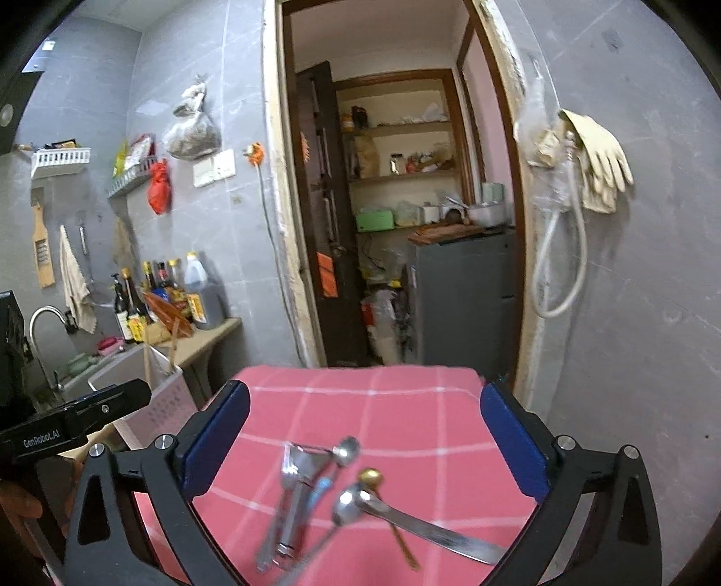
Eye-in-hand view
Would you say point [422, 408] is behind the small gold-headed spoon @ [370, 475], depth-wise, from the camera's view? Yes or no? yes
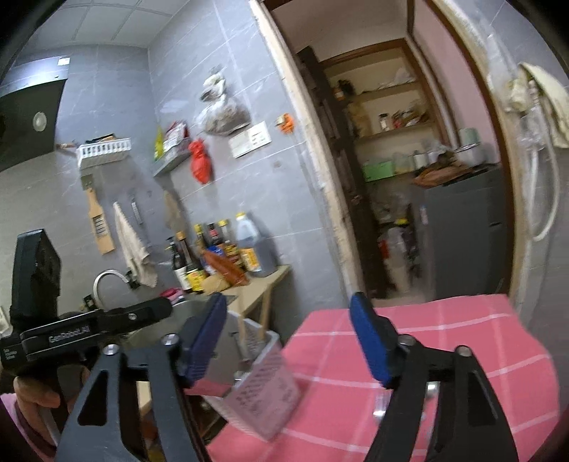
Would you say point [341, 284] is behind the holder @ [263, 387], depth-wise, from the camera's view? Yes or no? yes
